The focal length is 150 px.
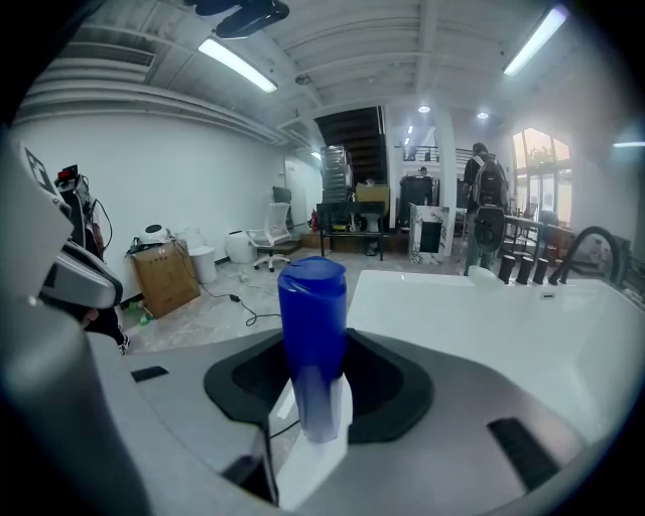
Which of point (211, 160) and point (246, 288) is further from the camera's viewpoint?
point (211, 160)

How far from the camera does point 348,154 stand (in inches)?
106.53

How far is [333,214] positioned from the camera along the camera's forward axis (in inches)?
118.06

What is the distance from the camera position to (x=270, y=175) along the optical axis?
3479 millimetres

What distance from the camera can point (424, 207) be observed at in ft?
5.653

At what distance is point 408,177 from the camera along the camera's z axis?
225.0 cm

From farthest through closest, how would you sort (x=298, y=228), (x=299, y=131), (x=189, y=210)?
(x=298, y=228)
(x=299, y=131)
(x=189, y=210)

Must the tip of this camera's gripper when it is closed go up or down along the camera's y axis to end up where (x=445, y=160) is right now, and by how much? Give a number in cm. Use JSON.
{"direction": "up", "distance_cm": 147.4}

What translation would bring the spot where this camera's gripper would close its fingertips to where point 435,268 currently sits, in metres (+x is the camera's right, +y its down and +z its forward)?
(1.506, 0.136, 1.625)

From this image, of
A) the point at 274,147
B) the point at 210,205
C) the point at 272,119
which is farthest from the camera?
the point at 274,147

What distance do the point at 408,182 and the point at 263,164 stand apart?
315.6 cm

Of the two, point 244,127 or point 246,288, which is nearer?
point 246,288

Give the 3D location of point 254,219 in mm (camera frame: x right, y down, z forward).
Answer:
(-1523, -790, 3206)

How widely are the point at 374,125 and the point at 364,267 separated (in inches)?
117.12

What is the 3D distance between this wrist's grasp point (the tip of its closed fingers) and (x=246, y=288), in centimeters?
178.4

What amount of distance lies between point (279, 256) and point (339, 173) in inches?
73.86

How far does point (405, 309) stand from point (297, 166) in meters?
5.182

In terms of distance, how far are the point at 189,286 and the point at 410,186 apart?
11.349 feet

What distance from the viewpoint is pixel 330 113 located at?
7.467 ft

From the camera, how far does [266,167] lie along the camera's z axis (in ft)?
10.837

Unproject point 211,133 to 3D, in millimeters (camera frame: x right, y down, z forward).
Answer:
(-1963, -2137, 1895)

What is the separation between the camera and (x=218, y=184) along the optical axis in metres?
2.280

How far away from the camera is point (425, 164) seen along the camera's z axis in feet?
18.178

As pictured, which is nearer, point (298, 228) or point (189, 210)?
point (189, 210)

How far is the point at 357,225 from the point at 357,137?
2079mm

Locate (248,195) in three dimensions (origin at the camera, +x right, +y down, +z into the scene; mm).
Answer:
(-1583, -1274, 2957)

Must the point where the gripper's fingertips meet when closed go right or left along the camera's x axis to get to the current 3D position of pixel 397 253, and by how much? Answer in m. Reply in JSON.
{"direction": "right", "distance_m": 1.272}
